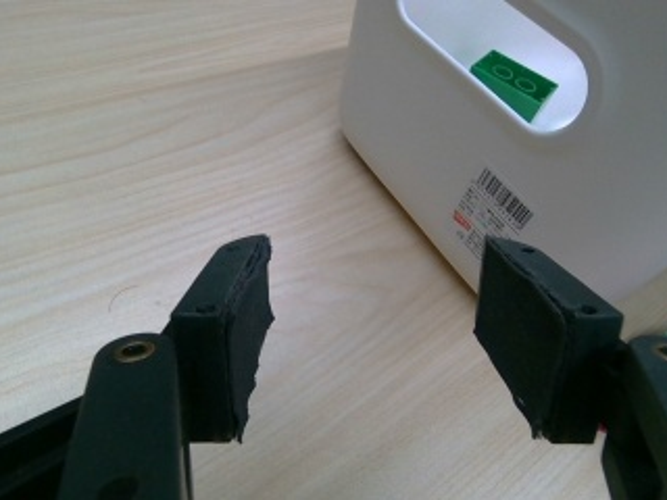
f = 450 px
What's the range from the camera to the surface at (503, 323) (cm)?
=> Roughly 9.3 cm
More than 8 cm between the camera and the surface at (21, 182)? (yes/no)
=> Yes
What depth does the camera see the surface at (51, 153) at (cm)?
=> Roughly 21.2 cm
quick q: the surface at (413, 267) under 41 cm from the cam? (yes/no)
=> Yes
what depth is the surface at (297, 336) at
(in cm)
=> Roughly 18.0 cm
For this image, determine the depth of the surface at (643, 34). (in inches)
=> Roughly 4.2 in
